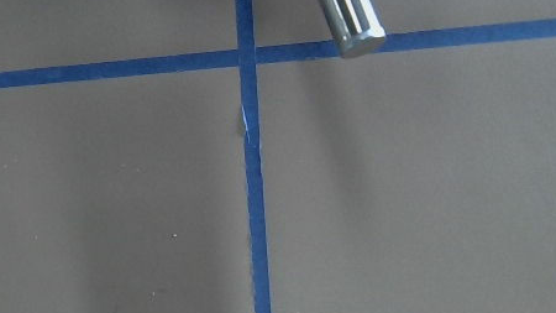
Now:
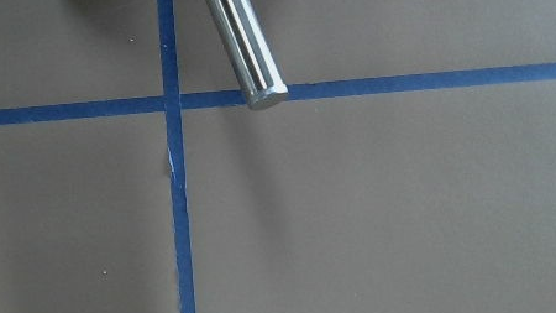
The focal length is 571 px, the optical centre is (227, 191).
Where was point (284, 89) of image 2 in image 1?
[382, 33]
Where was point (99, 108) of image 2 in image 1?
[170, 63]
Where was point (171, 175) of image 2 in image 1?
[245, 134]
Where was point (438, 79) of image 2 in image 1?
[546, 28]
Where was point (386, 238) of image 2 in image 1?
[479, 204]
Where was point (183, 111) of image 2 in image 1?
[259, 66]
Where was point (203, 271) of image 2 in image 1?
[277, 236]
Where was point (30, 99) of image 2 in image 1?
[99, 54]
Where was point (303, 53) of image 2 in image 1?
[392, 0]
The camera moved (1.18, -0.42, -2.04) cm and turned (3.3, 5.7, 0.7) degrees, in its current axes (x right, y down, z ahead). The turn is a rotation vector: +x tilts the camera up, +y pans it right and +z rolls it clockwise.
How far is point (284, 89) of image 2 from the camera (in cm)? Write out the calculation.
In image 1: (382, 33)
Lens distortion: small
With the camera's turn undone = (382, 33) rotated by (-3.3, -5.7, -0.7) degrees = (319, 69)
Shift in x = 319 - 284 = 35 px
Pixels from centre = 319 - 227 = 92 px
Depth = (focal length * move right - pixels from centre * move ahead) / shift = (571 * 1.18 - 92 * (-2.04)) / 35 = (673.78 - (-187.68)) / 35 = 861.46 / 35 = 24.6 cm
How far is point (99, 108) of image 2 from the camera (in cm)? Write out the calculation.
In image 1: (170, 63)
Lens distortion: small
With the camera's turn undone = (170, 63) rotated by (-3.3, -5.7, -0.7) degrees = (111, 97)
Shift in x = 111 - 99 = 12 px
Pixels from centre = 111 - 227 = -116 px
Depth = (focal length * move right - pixels from centre * move ahead) / shift = (571 * 1.18 - (-116) * (-2.04)) / 12 = (673.78 - 236.64) / 12 = 437.14 / 12 = 36.4 cm
